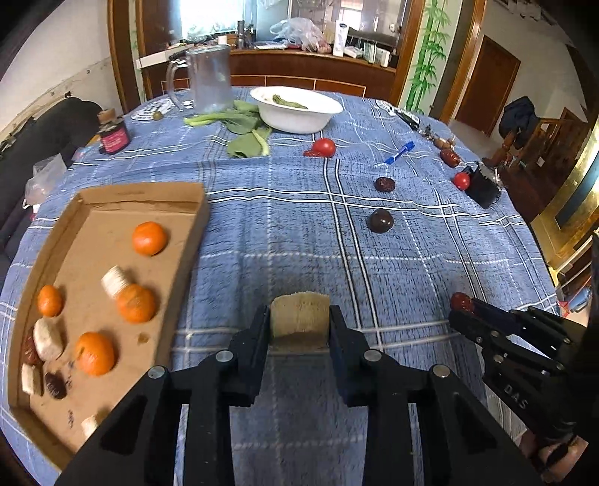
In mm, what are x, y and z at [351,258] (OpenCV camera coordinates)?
(49, 6, 212)

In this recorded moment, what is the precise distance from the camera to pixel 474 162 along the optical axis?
0.363 metres

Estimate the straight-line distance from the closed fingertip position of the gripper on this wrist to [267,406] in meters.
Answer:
0.077

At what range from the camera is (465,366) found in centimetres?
15.1

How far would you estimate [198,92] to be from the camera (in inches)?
12.41

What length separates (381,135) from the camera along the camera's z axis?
370 millimetres

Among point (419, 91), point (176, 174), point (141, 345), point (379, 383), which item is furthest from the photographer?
point (419, 91)

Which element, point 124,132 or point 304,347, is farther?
point 124,132

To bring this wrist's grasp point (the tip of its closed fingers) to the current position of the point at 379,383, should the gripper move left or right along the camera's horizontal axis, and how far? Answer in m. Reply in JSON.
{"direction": "right", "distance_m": 0.025}

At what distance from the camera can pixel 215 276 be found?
186mm

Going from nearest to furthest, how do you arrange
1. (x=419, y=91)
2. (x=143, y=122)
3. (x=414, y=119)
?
(x=143, y=122) → (x=414, y=119) → (x=419, y=91)

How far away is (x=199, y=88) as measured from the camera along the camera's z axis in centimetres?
30.8

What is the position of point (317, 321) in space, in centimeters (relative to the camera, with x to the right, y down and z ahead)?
(0.9, 3.3, 10.3)

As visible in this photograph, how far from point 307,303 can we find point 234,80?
1.000 m

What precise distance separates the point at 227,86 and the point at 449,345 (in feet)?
1.637

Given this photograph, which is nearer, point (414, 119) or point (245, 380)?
point (245, 380)

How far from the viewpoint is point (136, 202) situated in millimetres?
213

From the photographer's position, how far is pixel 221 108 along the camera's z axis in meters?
0.354

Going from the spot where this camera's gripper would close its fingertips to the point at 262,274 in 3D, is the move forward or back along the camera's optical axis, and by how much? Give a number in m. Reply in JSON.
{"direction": "forward", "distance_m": 0.062}

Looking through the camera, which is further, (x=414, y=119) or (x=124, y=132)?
(x=414, y=119)

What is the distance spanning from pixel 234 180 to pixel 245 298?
0.153m

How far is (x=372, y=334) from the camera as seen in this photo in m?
0.170

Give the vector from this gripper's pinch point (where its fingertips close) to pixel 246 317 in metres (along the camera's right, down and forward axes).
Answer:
(-0.040, 0.016, 0.040)

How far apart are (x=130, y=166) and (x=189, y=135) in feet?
0.370

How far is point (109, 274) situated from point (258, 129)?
302mm

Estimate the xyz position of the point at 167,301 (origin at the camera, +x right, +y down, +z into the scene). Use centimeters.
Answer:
(-8.8, 3.4, 13.5)

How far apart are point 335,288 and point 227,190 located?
16.0cm
